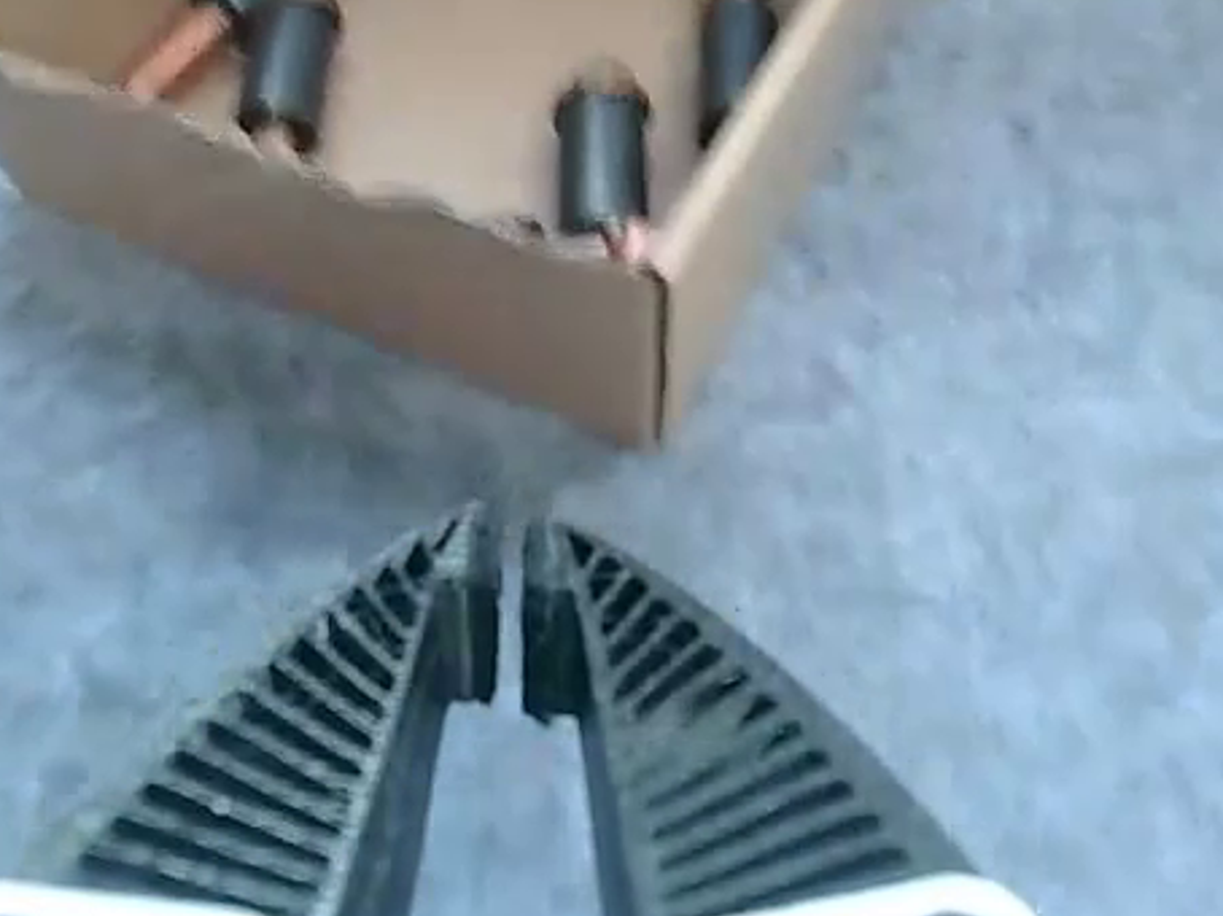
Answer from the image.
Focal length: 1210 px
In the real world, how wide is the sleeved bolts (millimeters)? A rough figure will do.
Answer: Around 17 mm
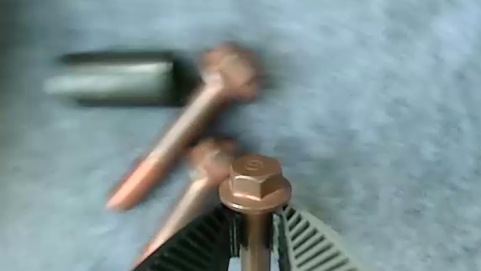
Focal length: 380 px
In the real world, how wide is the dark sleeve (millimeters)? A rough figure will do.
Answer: Around 18 mm
